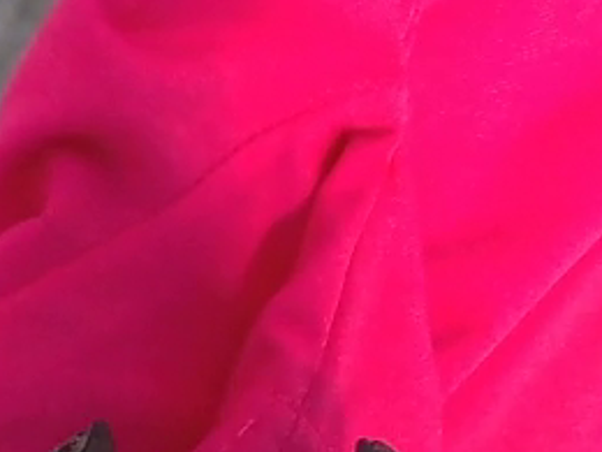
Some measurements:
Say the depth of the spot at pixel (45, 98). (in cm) approximately 13.7 cm
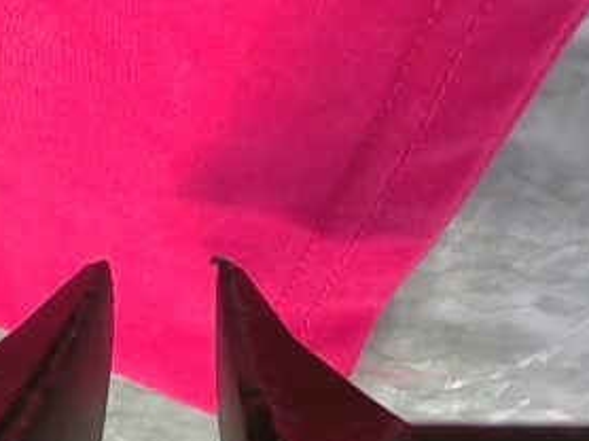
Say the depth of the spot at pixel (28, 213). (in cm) approximately 17.2 cm
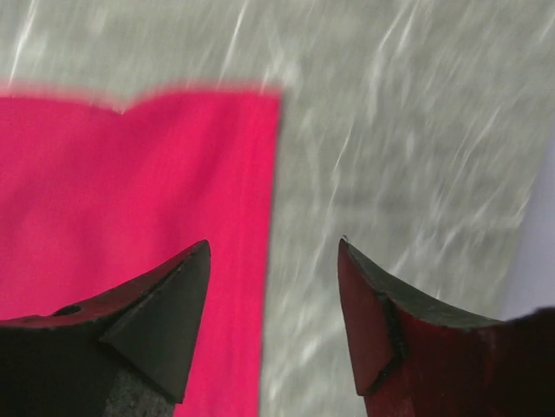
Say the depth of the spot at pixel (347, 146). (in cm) approximately 24.0 cm
